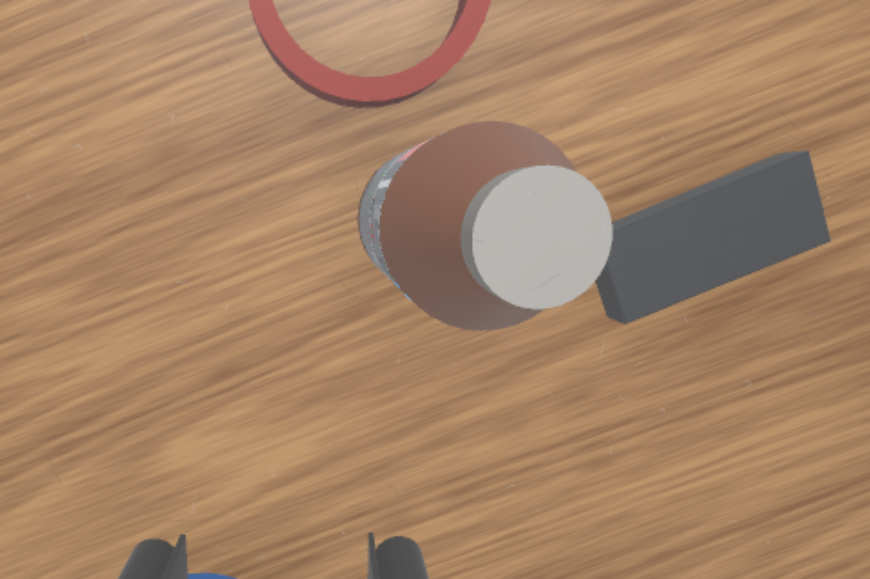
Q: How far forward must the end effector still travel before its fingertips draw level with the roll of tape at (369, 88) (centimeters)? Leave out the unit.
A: 18.4
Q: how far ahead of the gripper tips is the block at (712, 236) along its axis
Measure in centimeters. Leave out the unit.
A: 18.9
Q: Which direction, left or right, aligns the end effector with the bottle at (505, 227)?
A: right
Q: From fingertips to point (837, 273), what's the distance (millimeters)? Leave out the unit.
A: 318
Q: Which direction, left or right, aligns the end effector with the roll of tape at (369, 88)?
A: right
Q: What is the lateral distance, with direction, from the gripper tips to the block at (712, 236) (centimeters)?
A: 16.6 right
